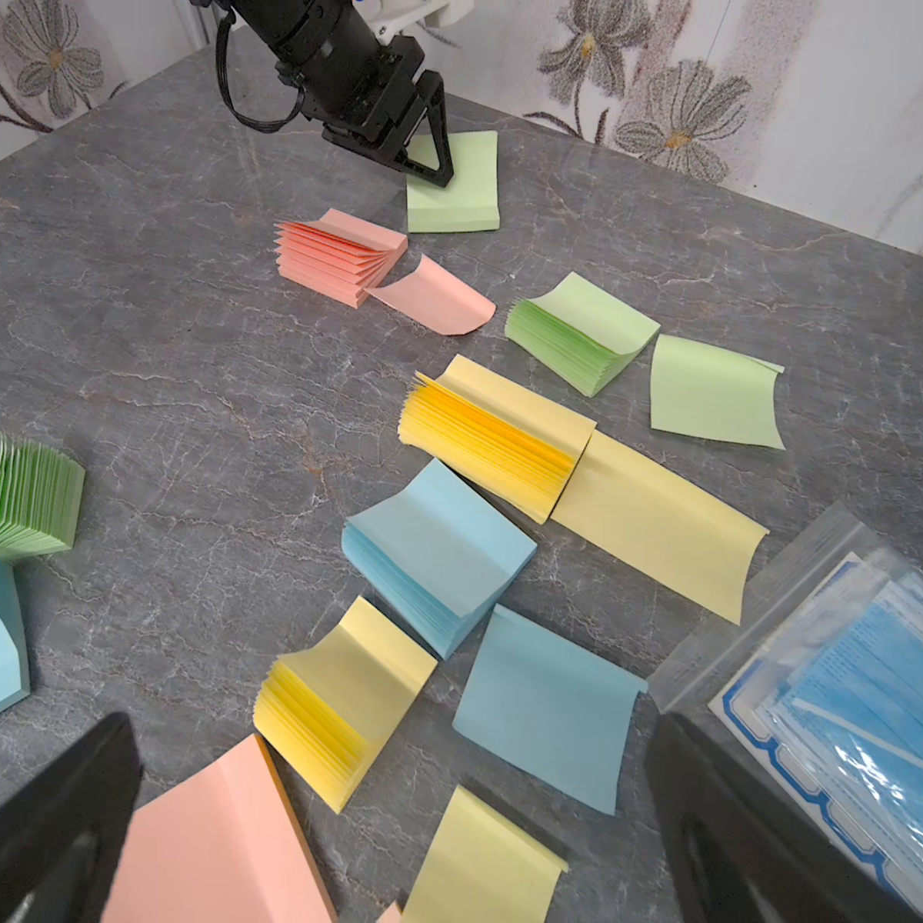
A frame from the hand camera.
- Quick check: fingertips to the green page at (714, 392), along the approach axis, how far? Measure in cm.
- 26.9 cm.
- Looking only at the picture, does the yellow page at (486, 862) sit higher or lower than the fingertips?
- Lower.
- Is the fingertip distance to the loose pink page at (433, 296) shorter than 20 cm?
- No.
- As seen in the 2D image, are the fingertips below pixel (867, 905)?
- No.
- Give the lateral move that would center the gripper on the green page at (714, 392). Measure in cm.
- Right by 21.5 cm.
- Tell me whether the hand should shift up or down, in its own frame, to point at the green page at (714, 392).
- Down.
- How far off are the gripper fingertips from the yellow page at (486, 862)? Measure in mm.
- 182 mm.
